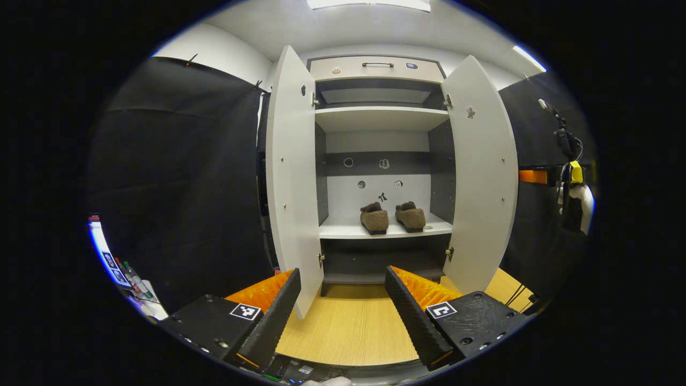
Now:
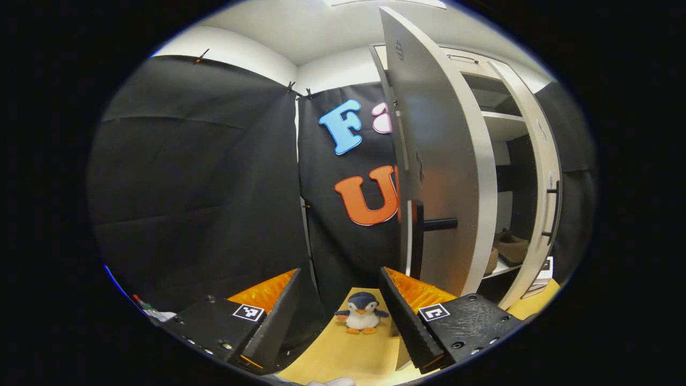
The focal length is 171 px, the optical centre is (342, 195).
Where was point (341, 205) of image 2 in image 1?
hidden
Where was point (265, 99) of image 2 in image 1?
[236, 96]
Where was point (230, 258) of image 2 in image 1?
[197, 221]
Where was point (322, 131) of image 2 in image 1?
hidden
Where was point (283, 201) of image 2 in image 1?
[242, 179]
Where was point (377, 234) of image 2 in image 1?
hidden
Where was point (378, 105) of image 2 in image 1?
hidden
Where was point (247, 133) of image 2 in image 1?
[218, 124]
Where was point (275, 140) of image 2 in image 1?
[239, 129]
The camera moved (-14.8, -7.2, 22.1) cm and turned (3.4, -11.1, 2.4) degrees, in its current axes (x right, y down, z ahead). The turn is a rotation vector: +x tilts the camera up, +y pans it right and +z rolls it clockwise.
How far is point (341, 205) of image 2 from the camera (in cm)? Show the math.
Same point in image 1: hidden, so can't triangulate
Depth by eye: about 101.1 cm
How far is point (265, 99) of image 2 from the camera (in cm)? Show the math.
Same point in image 1: (236, 96)
Lens distortion: too large to triangulate
Depth by eye: about 74.6 cm
